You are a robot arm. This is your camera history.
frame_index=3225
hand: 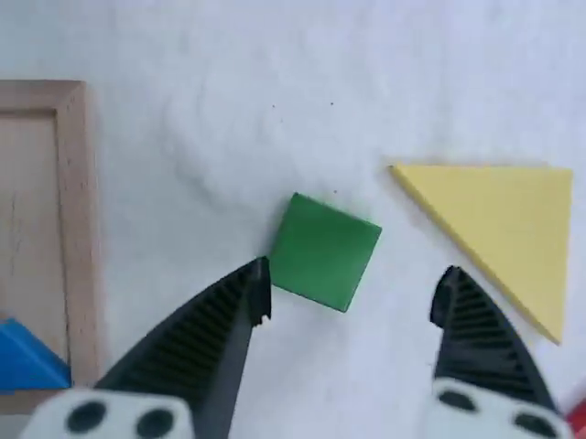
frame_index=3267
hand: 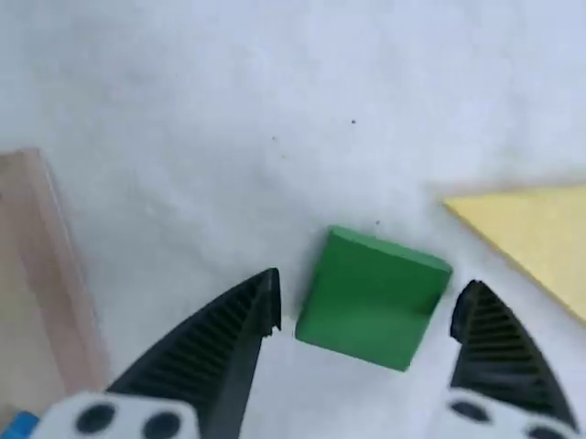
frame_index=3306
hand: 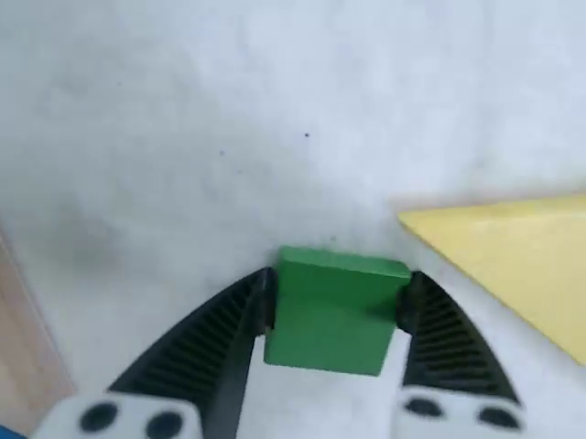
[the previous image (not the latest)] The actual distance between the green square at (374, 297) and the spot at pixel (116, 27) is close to 10.0 centimetres.
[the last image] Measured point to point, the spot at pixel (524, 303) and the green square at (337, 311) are 5.2 centimetres apart.
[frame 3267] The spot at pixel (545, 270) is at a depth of 11.8 centimetres.
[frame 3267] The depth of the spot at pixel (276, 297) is 12.0 centimetres.
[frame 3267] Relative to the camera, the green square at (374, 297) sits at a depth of 11.8 centimetres.
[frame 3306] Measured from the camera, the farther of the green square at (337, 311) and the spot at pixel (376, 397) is the spot at pixel (376, 397).
